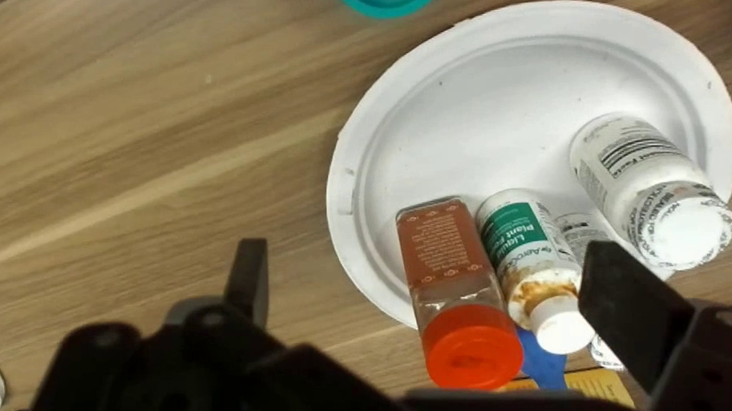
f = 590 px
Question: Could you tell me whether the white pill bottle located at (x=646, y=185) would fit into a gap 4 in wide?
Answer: yep

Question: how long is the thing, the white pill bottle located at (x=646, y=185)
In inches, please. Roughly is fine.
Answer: about 3 in

